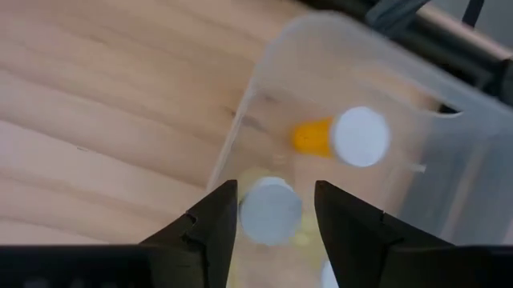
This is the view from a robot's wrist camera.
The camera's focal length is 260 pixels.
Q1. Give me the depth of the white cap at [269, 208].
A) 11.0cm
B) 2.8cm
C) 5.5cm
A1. A) 11.0cm

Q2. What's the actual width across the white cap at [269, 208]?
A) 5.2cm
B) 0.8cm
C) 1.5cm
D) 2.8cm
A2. D) 2.8cm

